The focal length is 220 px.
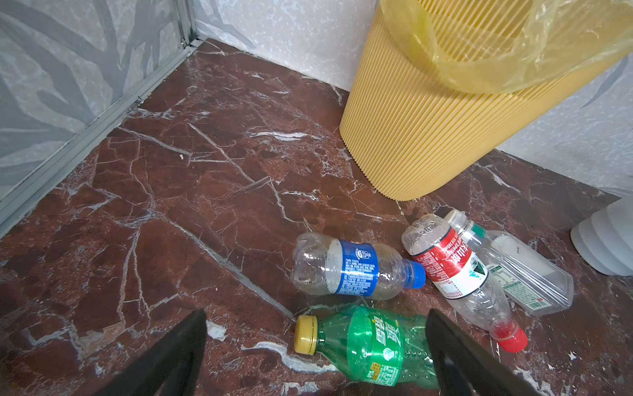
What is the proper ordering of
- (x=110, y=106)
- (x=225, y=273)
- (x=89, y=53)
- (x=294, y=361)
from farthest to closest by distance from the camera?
(x=110, y=106) → (x=89, y=53) → (x=225, y=273) → (x=294, y=361)

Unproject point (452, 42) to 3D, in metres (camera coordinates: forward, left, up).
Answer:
(0.190, -0.118, 0.124)

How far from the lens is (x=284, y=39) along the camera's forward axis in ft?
1.558

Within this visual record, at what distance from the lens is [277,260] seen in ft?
0.901

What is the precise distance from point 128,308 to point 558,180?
0.842 metres

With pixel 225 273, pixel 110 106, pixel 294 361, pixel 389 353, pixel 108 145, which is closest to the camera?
pixel 389 353

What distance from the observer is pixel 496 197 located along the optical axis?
1.448ft

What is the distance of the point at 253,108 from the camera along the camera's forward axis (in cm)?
39.5

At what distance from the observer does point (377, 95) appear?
0.975 ft

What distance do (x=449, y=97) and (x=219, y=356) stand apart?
330mm

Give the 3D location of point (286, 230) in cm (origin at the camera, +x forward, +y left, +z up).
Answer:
(29.8, 3.9, -4.1)

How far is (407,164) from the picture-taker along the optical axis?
11.91 inches

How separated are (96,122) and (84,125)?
0.58 inches

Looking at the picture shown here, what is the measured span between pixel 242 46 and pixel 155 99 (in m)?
0.242

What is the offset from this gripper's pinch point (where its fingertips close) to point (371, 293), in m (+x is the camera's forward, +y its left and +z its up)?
(0.149, -0.062, -0.048)

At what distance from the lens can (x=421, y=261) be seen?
281mm

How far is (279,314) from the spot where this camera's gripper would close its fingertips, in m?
0.172

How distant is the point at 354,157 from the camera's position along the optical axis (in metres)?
0.387

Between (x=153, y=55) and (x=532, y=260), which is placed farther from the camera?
(x=153, y=55)

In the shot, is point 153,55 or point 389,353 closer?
point 389,353

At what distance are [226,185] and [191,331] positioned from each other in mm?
244

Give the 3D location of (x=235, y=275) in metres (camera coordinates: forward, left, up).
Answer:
(0.255, 0.092, -0.084)

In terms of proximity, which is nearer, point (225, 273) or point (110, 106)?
point (225, 273)

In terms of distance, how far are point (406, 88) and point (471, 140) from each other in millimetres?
90

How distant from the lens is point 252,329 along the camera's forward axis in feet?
0.766

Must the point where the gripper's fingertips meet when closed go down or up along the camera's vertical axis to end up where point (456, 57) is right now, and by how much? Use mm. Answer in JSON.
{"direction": "up", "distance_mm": 162}

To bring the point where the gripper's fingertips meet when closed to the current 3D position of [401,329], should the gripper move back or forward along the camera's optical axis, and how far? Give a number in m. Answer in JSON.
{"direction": "forward", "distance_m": 0.118}
